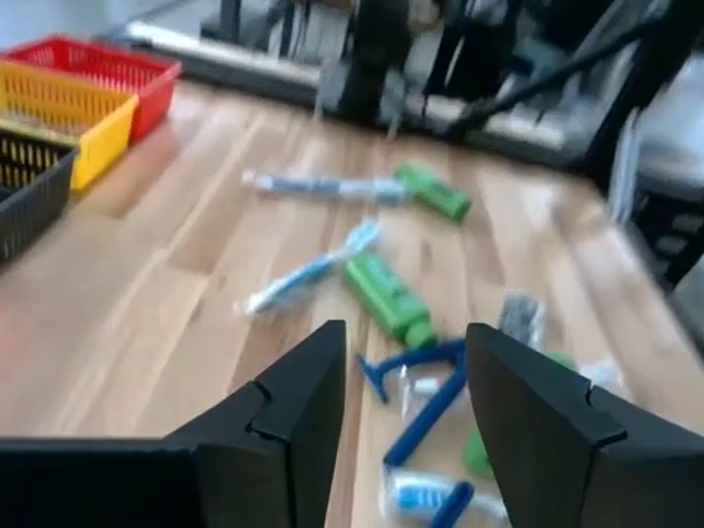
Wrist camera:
From where this photo was taken, how far away is the razors located at [401, 361] (mm)? Number only.

339

Could you estimate how far the point at [458, 399] is from the camera (mm)? Number only.

338

In this picture, how far from the camera is the point at [8, 352] (mm)? Number only.

300

Would you say the point at [528, 330] lies more than 1000 mm from where the camera is? (yes/no)

no

How much extra distance from the camera does the point at [553, 182] have compared with the point at [18, 247] (mm)? Number only.

323

is the point at [439, 448] further away than 120 mm from cam
(yes/no)

yes

Guess how far the point at [336, 481] is from the lens. Give it in mm. Number only.

276

